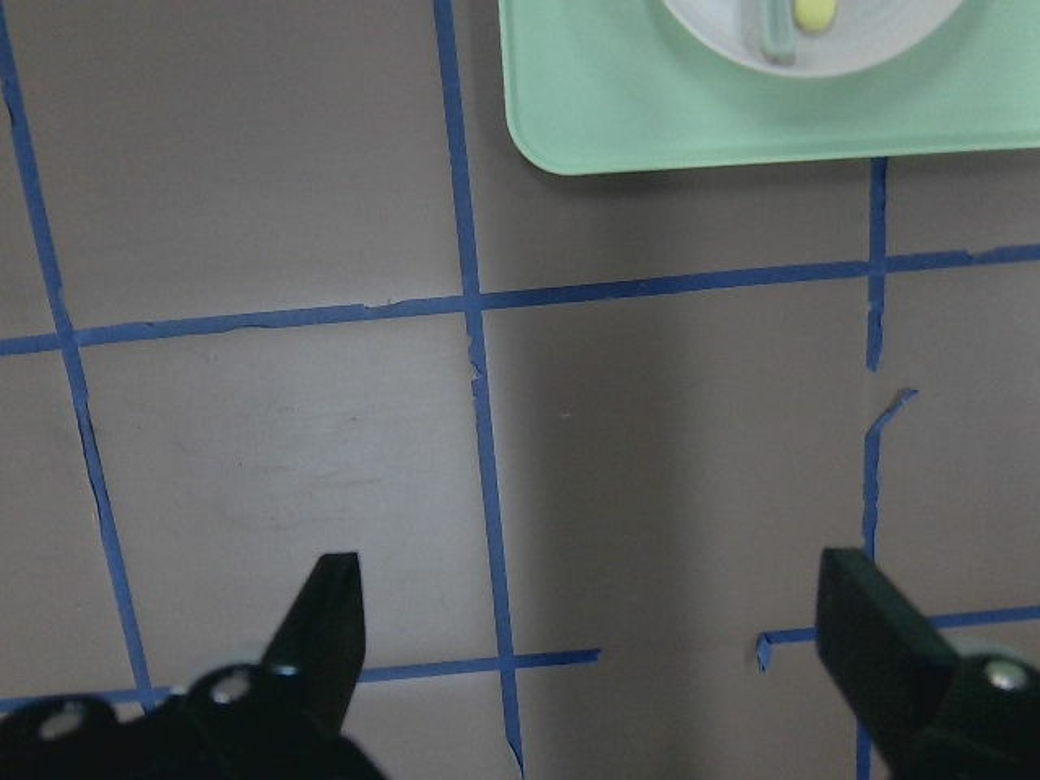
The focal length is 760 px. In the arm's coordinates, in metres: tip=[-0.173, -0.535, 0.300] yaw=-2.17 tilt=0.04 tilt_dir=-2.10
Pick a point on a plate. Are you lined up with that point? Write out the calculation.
Plate: at (871, 31)
Spot straight below the gripper: (542, 350)
Offset right in the picture ≈ 0.183 m
Offset up in the picture ≈ 0.175 m
Picture right, in the arm's axes = (cos(yaw), sin(yaw)) = (cos(-2.17), sin(-2.17)) = (-0.564, -0.826)
Picture up, in the arm's axes = (-sin(yaw), cos(yaw)) = (0.826, -0.564)
Move = offset right × picture right + offset up × picture up = 0.183 × (-0.564, -0.826) + 0.175 × (0.826, -0.564) = (0.041, -0.250) m
New position = tip + move = (-0.173, -0.535) + (0.041, -0.250) = (-0.132, -0.785) m
Length of the move = √(0.041² + (-0.250)²) = 0.253 m
Lined up (within 0.02 m)? 0.253 ≥ 0.02, so no
